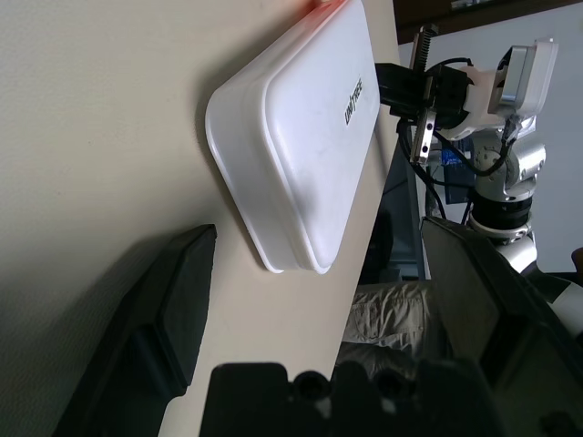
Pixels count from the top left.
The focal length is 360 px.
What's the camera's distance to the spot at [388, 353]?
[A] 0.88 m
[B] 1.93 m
[A] 0.88 m
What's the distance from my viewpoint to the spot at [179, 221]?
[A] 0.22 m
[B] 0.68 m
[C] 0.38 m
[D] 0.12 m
[D] 0.12 m
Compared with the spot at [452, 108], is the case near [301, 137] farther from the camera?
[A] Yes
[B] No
[B] No
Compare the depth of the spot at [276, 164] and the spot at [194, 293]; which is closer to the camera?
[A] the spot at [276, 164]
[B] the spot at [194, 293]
[B] the spot at [194, 293]
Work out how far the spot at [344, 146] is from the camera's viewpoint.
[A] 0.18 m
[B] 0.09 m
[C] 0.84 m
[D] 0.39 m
[A] 0.18 m
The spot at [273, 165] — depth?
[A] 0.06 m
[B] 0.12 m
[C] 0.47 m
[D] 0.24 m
[B] 0.12 m
